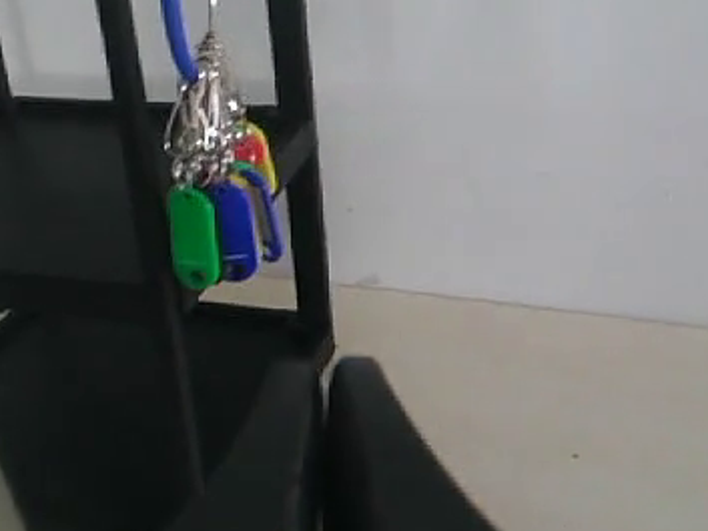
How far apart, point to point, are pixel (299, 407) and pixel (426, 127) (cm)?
61.2cm.
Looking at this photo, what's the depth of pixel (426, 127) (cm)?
70.2cm.
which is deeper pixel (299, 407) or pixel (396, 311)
Pixel (396, 311).
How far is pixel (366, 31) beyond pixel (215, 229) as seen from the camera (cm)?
25.6cm.
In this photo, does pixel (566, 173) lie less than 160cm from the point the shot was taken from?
Yes.
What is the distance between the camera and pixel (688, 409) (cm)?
63.6cm.
